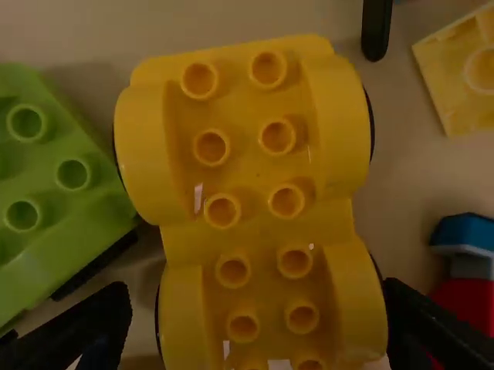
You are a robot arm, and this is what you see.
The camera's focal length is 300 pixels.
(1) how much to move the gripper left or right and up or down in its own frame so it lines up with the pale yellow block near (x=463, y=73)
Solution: Right: 0.062 meters and up: 0.064 meters
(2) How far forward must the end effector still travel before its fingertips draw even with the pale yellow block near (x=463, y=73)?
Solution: About 0.025 meters
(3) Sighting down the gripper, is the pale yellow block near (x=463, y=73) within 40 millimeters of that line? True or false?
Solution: False
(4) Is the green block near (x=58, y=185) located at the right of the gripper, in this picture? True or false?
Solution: False
